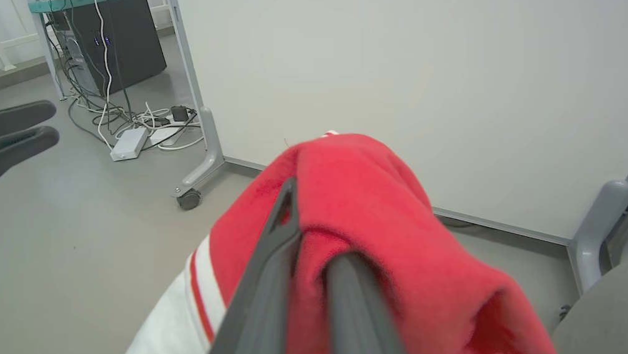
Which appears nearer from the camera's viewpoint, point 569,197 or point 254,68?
point 569,197

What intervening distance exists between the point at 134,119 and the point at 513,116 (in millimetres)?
1457

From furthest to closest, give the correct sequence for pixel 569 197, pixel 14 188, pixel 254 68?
pixel 14 188, pixel 254 68, pixel 569 197

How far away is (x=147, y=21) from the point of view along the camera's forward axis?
69.47 inches

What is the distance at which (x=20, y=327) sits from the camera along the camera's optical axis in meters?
0.62

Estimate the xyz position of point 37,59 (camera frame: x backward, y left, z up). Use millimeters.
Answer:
(-2000, 1924, 814)

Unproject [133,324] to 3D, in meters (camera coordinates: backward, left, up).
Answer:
(-0.615, 0.371, -0.303)

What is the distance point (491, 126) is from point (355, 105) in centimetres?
27.4

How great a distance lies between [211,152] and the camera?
3.135 ft

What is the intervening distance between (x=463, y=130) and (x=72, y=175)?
1.27m

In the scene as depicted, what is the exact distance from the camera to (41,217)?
0.90 meters

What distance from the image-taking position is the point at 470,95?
1.847ft

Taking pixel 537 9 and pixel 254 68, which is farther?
pixel 254 68

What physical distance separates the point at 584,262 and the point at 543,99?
0.35 meters

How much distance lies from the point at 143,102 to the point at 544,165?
1708mm

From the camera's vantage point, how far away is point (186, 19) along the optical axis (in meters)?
0.74

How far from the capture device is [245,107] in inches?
32.33

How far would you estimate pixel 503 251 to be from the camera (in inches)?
28.49

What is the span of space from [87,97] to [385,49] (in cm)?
171.2

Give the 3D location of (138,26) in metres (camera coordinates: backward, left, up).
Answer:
(-1.711, 1.020, 0.873)

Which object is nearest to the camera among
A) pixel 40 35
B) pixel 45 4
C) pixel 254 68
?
pixel 254 68

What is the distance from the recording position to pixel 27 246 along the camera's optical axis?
2.667 ft
